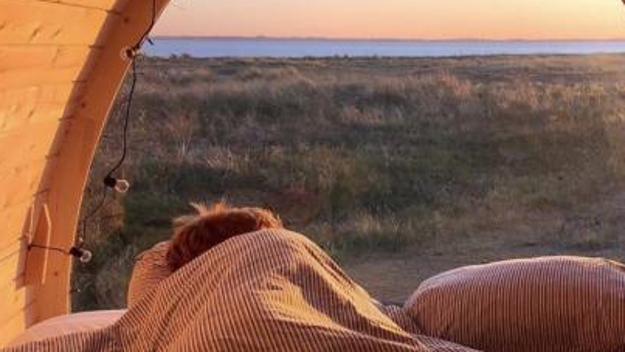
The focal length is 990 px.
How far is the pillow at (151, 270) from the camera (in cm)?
220.7
